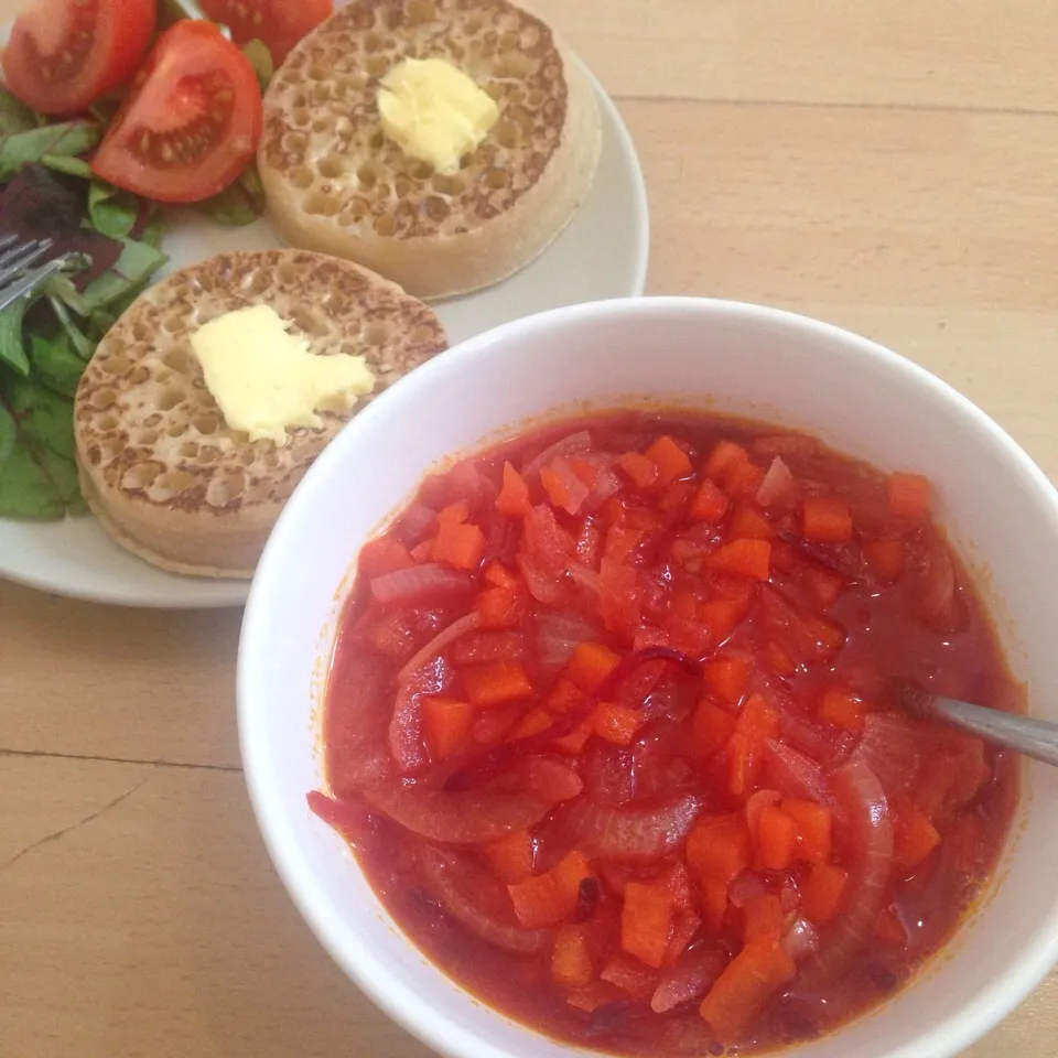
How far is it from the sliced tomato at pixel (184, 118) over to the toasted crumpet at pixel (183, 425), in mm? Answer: I'd say 87 mm.
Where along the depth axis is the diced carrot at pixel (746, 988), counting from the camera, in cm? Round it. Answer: Somewhere near 28 cm.
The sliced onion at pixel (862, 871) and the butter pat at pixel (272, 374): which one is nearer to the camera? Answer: That would be the sliced onion.
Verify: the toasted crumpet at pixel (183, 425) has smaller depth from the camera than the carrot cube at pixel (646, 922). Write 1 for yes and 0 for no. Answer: 0
